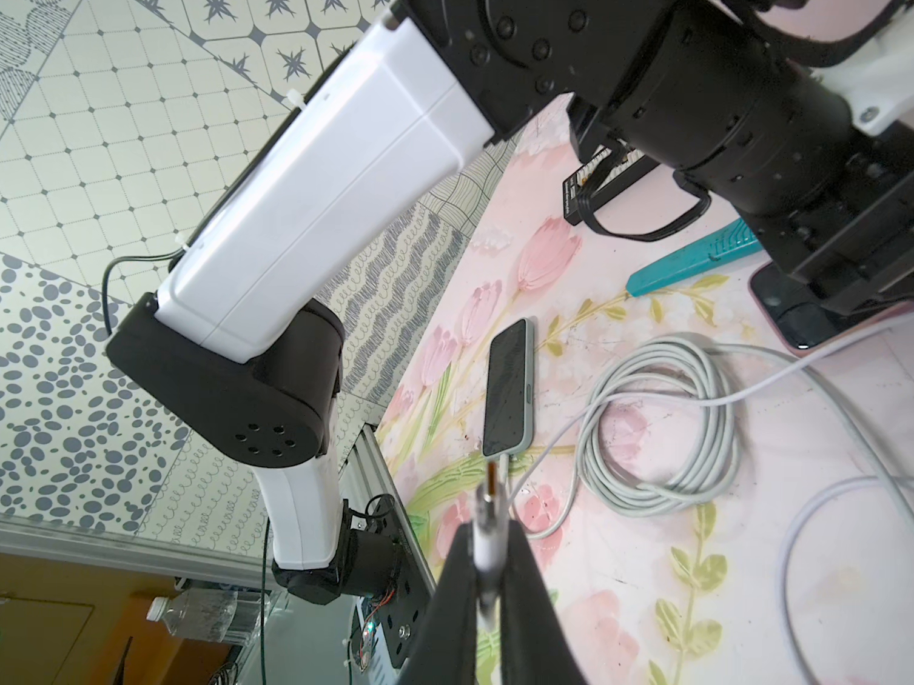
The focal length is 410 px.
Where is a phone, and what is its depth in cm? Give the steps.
Position in the image: (508, 433)
Opposite edges: (507, 453), (509, 327)
Apparent size = √((509 − 507)² + (453 − 327)²) = 126 px
Actual size ≈ 14.5 cm
Depth = focal length × actual size ÷ apparent size = 410 × 14.5 ÷ 126 = 47.2 cm
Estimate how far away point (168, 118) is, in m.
0.58
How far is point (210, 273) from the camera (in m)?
0.19
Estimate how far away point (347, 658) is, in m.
0.49
